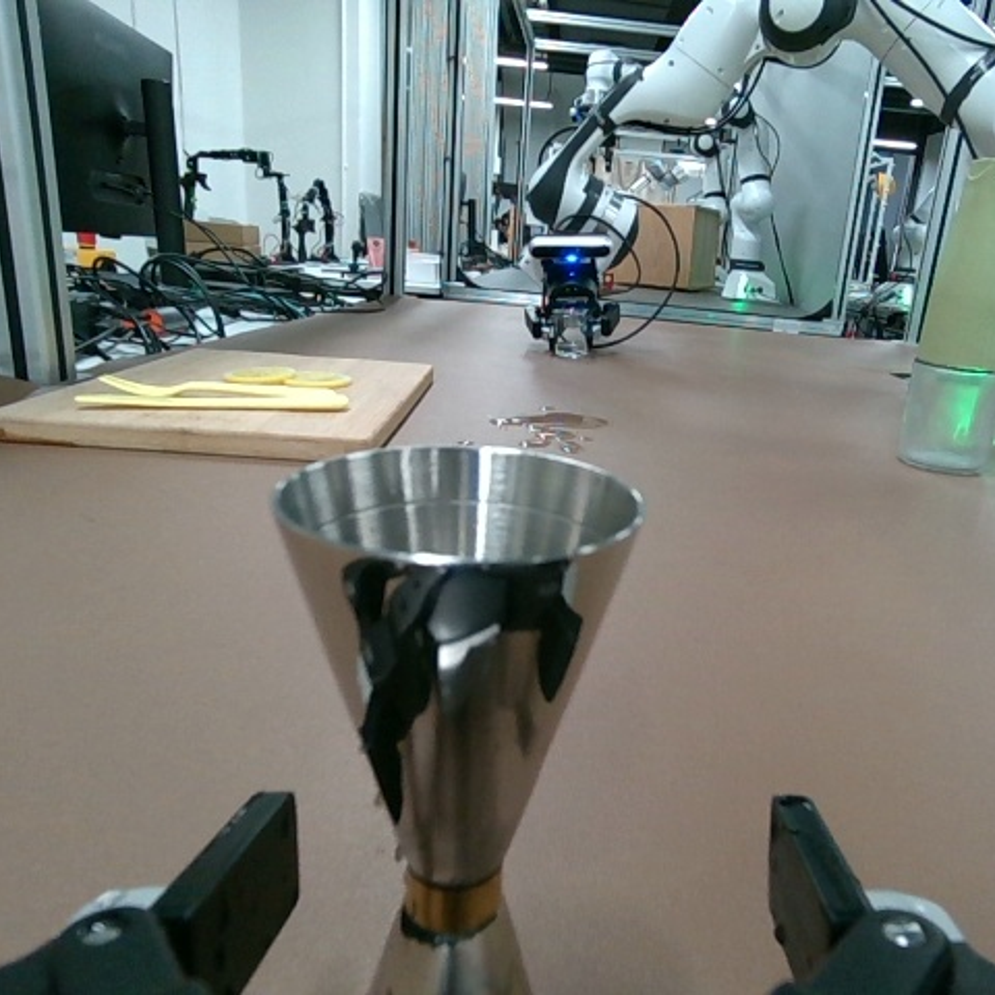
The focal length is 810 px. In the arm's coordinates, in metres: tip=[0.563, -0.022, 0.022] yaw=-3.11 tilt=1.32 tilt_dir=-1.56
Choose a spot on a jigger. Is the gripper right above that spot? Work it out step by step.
Jigger: at (459, 569)
Where the gripper would land: (531, 943)
Gap right in the image ≈ -0.009 m
Gap up in the image ≈ -0.060 m (as if seen from straight overhead; perspective puts the point's pixel above the landing spot)
Image right, in the arm's axes = (cos(yaw), sin(yaw)) = (cos(-3.11), sin(-3.11)) = (-1.000, -0.032)
Image up, in the arm's axes = (-sin(yaw), cos(yaw)) = (0.032, -1.000)
Move = gap right * image right + gap up * image up = -0.009 * (-1.000, -0.032) + (-0.060) * (0.032, -1.000) = (0.007, 0.060) m
Goal = tip + move = (0.563, -0.022) + (0.007, 0.060) = (0.570, 0.038) m
Length of the move = sqrt(0.007^2 + 0.060^2) = 0.060 m
Lined up (within 0.02 m)? 0.060 >= 0.02, so no
